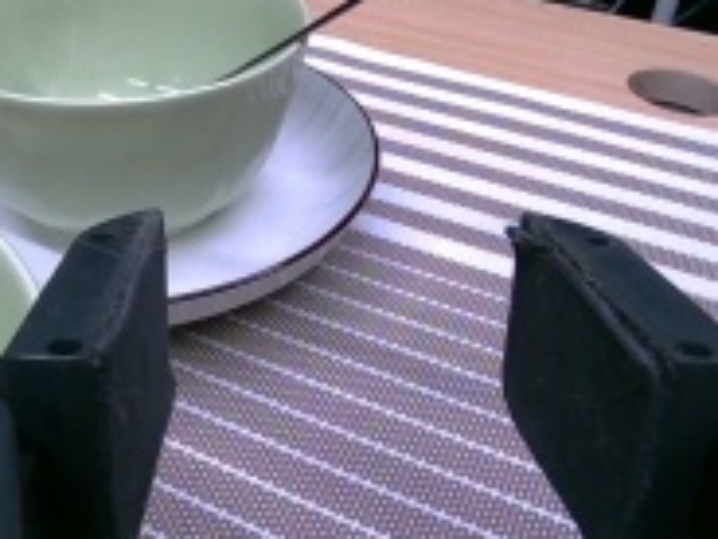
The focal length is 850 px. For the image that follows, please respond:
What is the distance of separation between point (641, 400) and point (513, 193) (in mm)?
260

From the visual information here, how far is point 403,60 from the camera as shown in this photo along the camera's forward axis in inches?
16.59

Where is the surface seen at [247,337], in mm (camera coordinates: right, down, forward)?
(-34, 20, 253)

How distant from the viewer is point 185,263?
10.44 inches

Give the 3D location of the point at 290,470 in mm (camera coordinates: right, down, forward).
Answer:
(-18, 51, 217)

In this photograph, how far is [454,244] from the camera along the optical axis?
302 mm

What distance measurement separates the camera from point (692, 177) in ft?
1.159

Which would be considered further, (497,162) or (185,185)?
(497,162)

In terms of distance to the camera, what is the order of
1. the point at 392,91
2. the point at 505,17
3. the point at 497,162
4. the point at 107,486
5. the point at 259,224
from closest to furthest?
the point at 107,486
the point at 259,224
the point at 497,162
the point at 392,91
the point at 505,17

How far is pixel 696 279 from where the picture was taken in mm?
299

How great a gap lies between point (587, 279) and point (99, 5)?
0.860 feet

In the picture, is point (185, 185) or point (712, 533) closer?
point (712, 533)

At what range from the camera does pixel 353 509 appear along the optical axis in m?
0.210

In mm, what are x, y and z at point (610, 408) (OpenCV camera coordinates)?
(24, 13, 84)

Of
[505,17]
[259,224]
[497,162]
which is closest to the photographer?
[259,224]

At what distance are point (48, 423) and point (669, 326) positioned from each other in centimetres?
5.6

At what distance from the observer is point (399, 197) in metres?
0.323

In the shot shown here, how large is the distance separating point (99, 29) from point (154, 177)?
105 millimetres

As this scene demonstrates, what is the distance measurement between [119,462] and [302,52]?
0.189 metres

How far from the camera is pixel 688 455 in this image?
0.255 feet

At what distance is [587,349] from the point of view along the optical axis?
0.290 feet

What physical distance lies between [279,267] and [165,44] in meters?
0.125

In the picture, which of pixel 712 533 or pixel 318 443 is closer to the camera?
pixel 712 533
